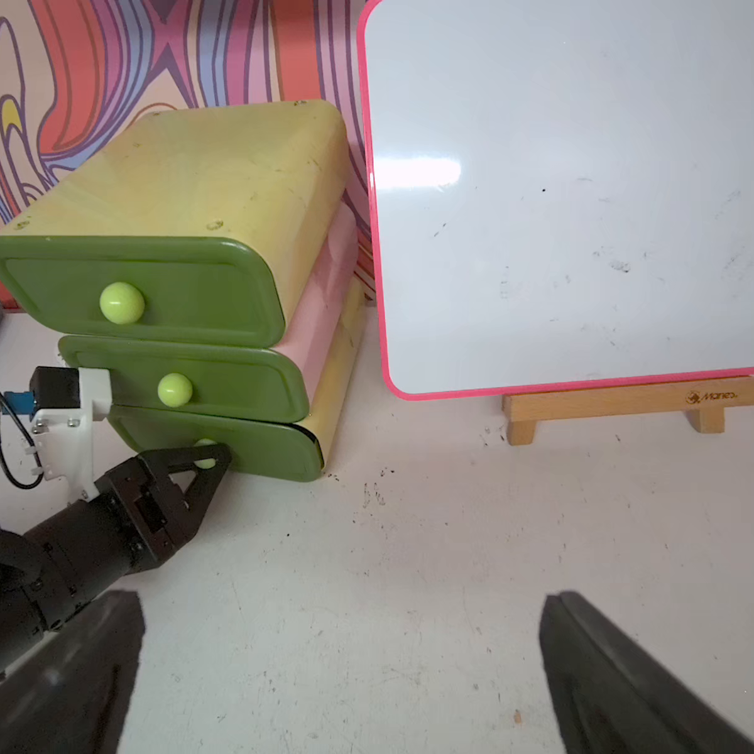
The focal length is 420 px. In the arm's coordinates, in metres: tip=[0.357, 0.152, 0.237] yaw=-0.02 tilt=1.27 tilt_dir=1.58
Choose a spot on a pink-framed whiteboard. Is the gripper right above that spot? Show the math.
Pink-framed whiteboard: at (614, 195)
Going straight down, the gripper lands: below the picture
Offset right in the picture ≈ 0.192 m
Offset up in the picture ≈ 0.277 m
Picture right, in the arm's axes = (cos(yaw), sin(yaw)) = (cos(-0.02), sin(-0.02)) = (1.000, -0.020)
Picture up, in the arm's axes = (-sin(yaw), cos(yaw)) = (0.020, 1.000)
Move = offset right × picture right + offset up × picture up = 0.192 × (1.000, -0.020) + 0.277 × (0.020, 1.000) = (0.198, 0.273) m
New position = tip + move = (0.357, 0.152) + (0.198, 0.273) = (0.555, 0.425) m
Length of the move = √(0.198² + 0.273²) = 0.337 m
Lined up (within 0.02 m)? 0.337 ≥ 0.02, so no
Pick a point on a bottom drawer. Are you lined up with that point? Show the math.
Bottom drawer: at (269, 450)
Going straight down, the gripper lands: below the picture
Offset right in the picture ≈ -0.088 m
Offset up in the picture ≈ 0.181 m
Picture right, in the arm's axes = (cos(yaw), sin(yaw)) = (cos(-0.02), sin(-0.02)) = (1.000, -0.020)
Picture up, in the arm's axes = (-sin(yaw), cos(yaw)) = (0.020, 1.000)
Move = offset right × picture right + offset up × picture up = -0.088 × (1.000, -0.020) + 0.181 × (0.020, 1.000) = (-0.084, 0.183) m
New position = tip + move = (0.357, 0.152) + (-0.084, 0.183) = (0.273, 0.335) m
Length of the move = √((-0.084)² + 0.183²) = 0.201 m
Lined up (within 0.02 m)? 0.201 ≥ 0.02, so no
